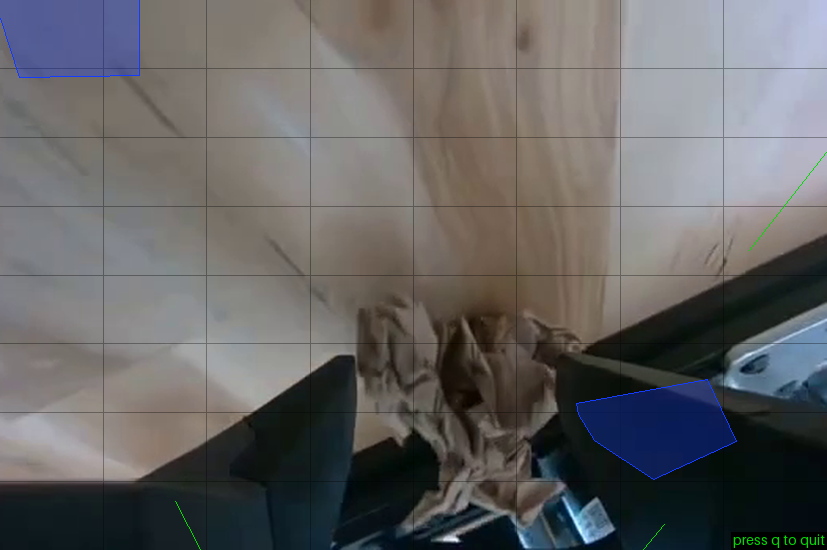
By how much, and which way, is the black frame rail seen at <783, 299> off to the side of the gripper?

11.0 cm right

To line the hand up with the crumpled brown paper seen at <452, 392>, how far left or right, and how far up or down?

0.1 cm left / 0.6 cm down

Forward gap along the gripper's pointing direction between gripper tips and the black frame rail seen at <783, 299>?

5.4 cm

